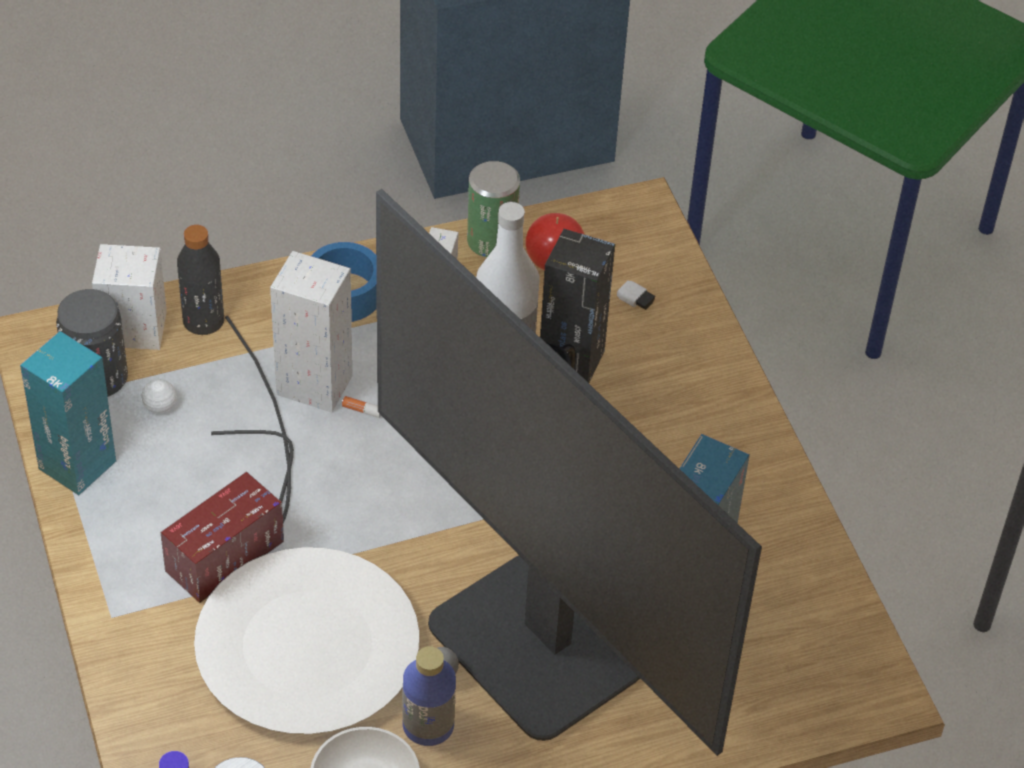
**How much distance lies between the spot at pixel column 216, row 304 and the box at column 312, row 331, point to point?**
About 0.20 m.

**What depth would a depth sensor at the camera report for the box at column 312, row 331?**
About 2.96 m.

**Report the depth value at the battery at column 360, row 406.**
About 3.06 m.

**Compare the depth of the spot at pixel column 174, row 83 and the spot at pixel column 343, row 726. Which is farther?**
The spot at pixel column 174, row 83.

**How much extra depth does the bottle at column 200, row 283 have over the spot at pixel column 616, row 645?**
About 0.40 m.

